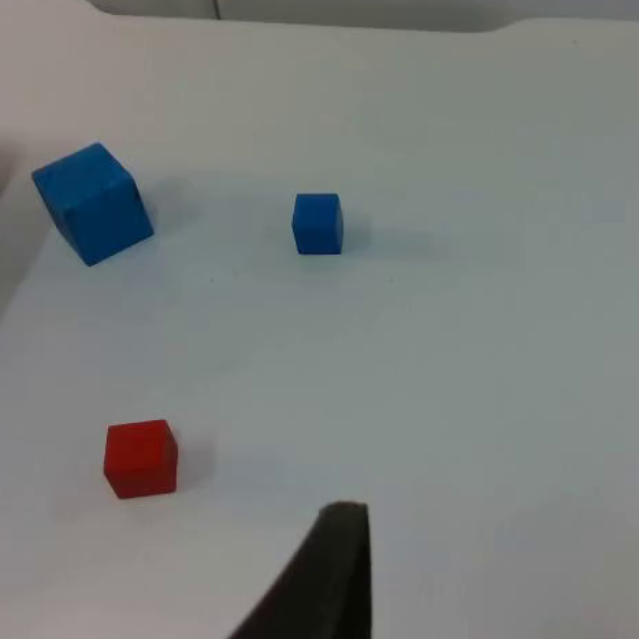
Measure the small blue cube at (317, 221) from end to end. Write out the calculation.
Real size ≈ 4.0 cm
Endpoints: (317, 193), (317, 255)
Size in pixels = 255 - 193 = 62 px
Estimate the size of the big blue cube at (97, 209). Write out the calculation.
Real size ≈ 6.9 cm
Endpoints: (70, 154), (119, 252)
Size in pixels = sqrt((119 - 70)^2 + (252 - 154)^2) = 110 px
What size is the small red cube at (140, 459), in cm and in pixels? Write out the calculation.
Real size ≈ 3.9 cm
Endpoints: (103, 464), (178, 454)
Size in pixels = sqrt((178 - 103)^2 + (464 - 454)^2) = 76 px
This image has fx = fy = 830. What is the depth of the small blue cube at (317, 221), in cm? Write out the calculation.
Distance from the camera = focal length * real size / size in pixels = 830 * 4.0 / 62 = 53.5 cm
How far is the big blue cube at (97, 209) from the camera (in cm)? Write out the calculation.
Distance from the camera = focal length * real size / size in pixels = 830 * 6.9 / 110 = 52.1 cm
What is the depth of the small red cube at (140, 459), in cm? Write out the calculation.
Distance from the camera = focal length * real size / size in pixels = 830 * 3.9 / 76 = 42.6 cm
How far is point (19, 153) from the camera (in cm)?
63.9
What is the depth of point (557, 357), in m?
0.494
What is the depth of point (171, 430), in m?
0.471
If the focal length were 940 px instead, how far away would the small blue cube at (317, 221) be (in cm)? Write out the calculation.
Distance from the camera = focal length * real size / size in pixels = 940 * 4.0 / 62 = 60.6 cm
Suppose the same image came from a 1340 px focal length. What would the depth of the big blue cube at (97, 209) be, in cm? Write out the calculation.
Distance from the camera = focal length * real size / size in pixels = 1340 * 6.9 / 110 = 84.1 cm
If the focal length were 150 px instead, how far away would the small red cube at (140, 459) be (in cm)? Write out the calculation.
Distance from the camera = focal length * real size / size in pixels = 150 * 3.9 / 76 = 7.7 cm
